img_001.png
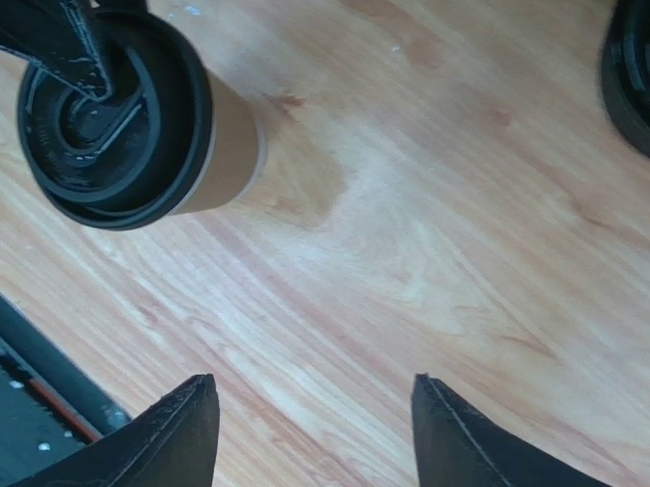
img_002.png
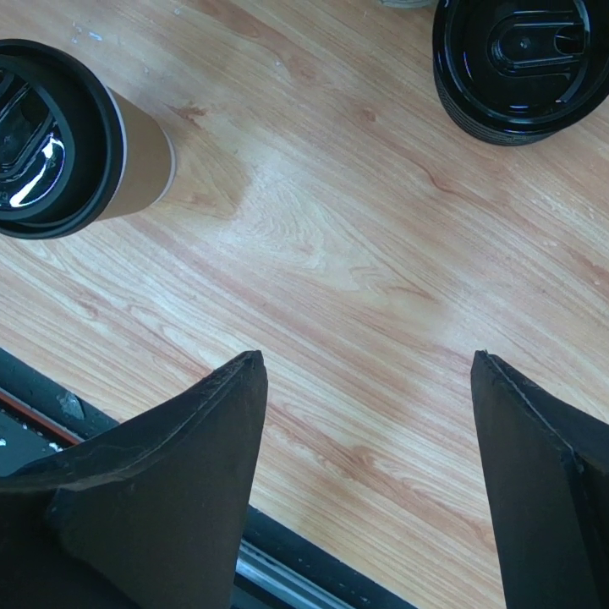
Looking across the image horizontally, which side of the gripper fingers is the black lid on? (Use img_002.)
right

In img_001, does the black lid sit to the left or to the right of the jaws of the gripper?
left

